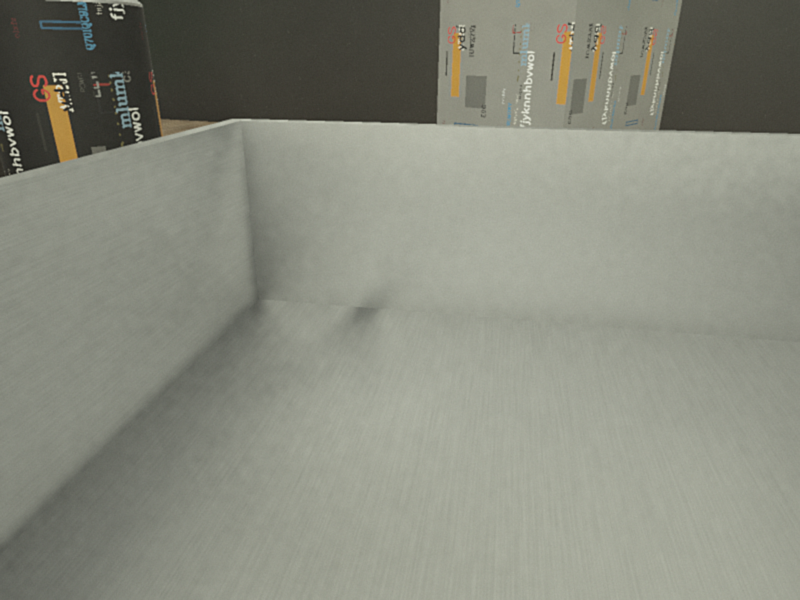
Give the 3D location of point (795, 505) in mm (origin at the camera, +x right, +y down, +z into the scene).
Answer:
(94, 49, 137)

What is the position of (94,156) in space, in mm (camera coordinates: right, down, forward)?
(-77, -36, 146)

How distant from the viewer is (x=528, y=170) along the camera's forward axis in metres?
0.206

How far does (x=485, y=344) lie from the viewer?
0.689 ft

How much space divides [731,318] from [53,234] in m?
0.219

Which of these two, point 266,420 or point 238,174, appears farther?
point 238,174

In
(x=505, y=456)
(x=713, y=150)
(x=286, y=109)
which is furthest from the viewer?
(x=286, y=109)

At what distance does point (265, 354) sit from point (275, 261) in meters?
0.050

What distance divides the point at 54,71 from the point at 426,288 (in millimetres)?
164

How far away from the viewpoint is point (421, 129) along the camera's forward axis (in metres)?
0.207

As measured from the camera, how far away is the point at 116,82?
23.2cm

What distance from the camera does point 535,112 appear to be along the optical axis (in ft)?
0.782

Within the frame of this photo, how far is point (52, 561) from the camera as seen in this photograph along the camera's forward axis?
0.121 metres

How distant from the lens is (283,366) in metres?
0.195

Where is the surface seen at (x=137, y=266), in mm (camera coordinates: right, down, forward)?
(-74, -9, 161)

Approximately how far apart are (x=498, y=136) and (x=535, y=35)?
0.188 feet

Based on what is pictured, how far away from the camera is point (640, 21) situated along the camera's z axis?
0.839 ft

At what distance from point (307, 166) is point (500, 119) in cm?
8.9

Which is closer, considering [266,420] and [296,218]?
[266,420]

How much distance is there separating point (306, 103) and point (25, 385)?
72.4 centimetres

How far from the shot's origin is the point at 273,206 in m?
0.229

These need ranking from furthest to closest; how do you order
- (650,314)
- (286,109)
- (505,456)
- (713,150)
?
(286,109) → (650,314) → (713,150) → (505,456)

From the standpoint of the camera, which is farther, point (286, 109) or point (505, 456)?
point (286, 109)
